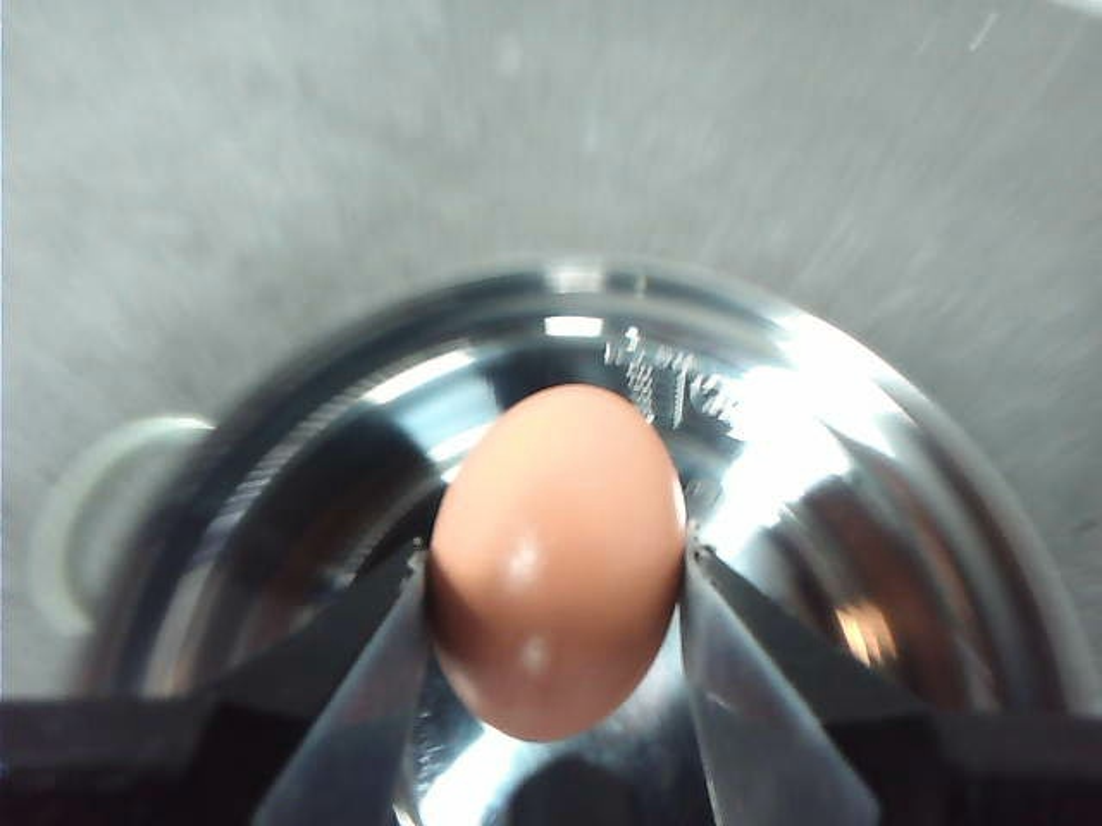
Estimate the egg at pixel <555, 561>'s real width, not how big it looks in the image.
1.6 in.
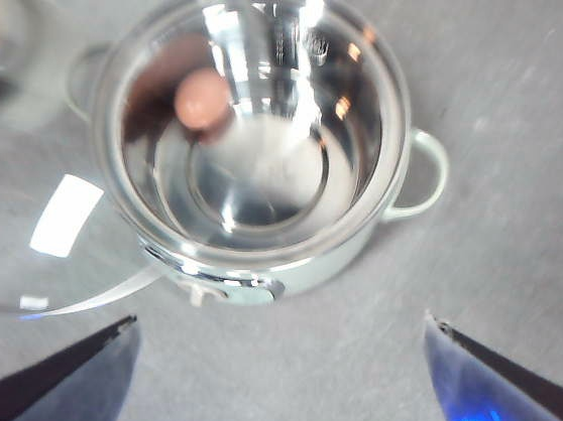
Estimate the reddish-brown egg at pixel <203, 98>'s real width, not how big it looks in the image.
2.2 in.
